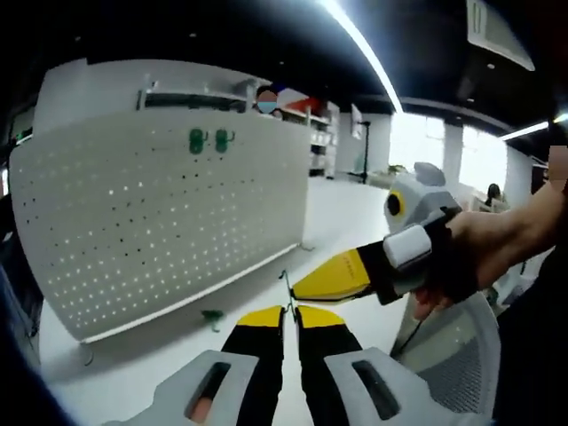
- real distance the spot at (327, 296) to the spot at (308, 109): 384 cm
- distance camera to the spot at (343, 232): 72 cm
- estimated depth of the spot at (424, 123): 365 cm
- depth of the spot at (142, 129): 19 cm
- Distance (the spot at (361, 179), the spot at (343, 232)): 158 cm
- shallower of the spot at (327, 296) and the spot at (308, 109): The spot at (327, 296)
